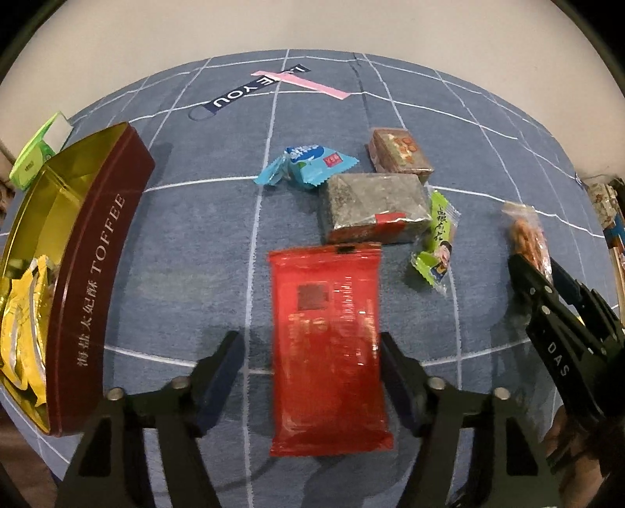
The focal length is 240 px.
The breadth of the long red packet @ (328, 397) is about 5 centimetres.
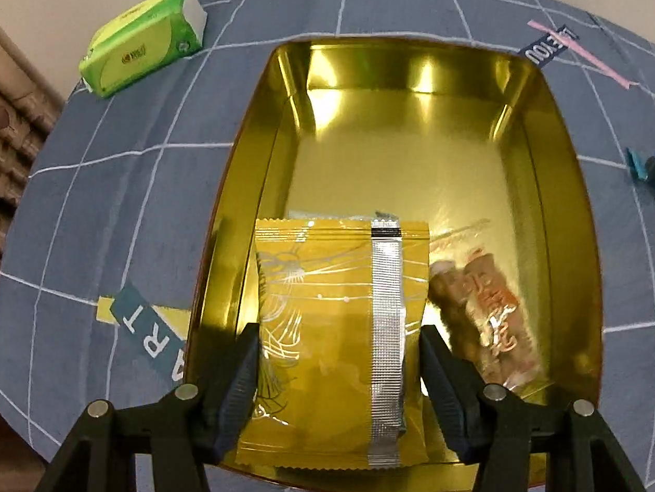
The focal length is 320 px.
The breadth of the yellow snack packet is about 5 centimetres.
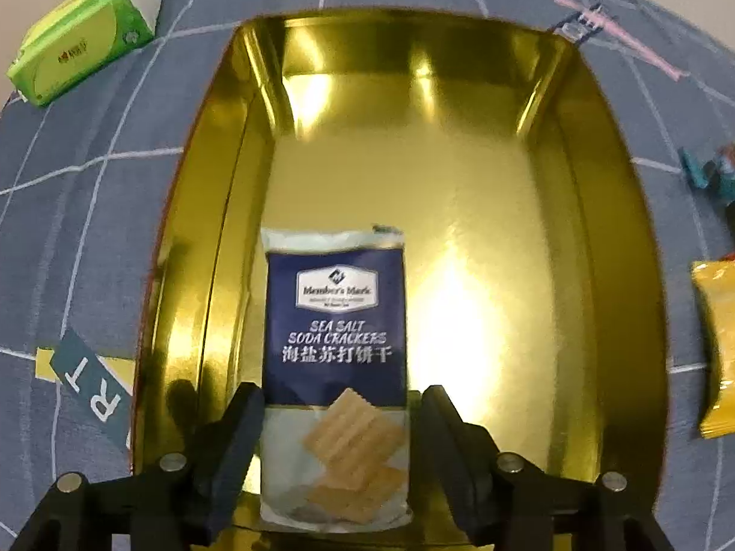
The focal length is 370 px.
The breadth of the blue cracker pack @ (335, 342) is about 5 centimetres.
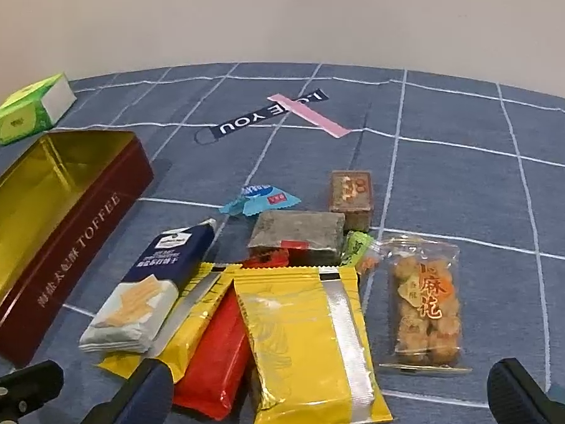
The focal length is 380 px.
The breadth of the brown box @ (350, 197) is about 3 centimetres.
